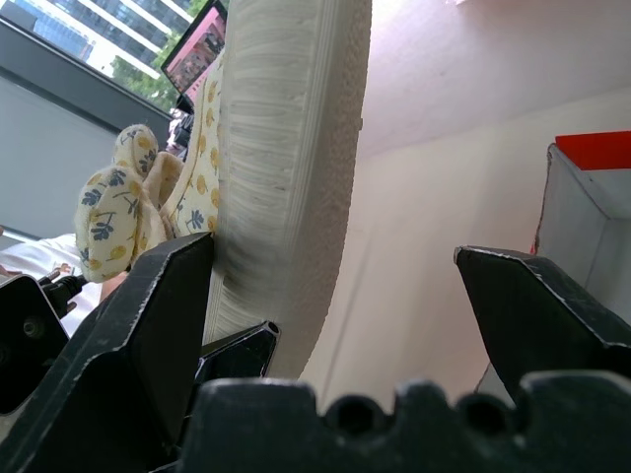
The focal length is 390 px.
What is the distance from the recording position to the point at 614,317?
63 mm

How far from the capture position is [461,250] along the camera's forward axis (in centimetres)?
9.9

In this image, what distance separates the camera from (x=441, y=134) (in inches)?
12.26

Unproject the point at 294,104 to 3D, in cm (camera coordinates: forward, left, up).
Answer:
(8.6, 0.4, 2.9)

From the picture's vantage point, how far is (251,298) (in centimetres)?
10.5

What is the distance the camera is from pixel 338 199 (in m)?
0.095

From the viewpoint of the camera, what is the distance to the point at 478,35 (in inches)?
12.70

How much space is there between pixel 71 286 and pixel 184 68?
3.054 ft

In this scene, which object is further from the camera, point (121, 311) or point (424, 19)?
point (424, 19)

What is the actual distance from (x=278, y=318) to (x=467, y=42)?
0.324m

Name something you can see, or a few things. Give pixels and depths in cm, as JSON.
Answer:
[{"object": "ribbed sole", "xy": [285, 149], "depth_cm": 8.9}]

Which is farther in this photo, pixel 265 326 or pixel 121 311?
pixel 265 326

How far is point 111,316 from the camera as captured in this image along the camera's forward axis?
0.200 ft

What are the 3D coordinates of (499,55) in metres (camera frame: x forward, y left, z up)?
(0.298, -0.146, 0.140)

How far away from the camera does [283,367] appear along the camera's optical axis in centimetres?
11.2

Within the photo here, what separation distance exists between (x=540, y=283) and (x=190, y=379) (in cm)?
6.9

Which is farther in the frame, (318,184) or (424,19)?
(424,19)

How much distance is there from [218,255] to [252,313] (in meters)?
0.019
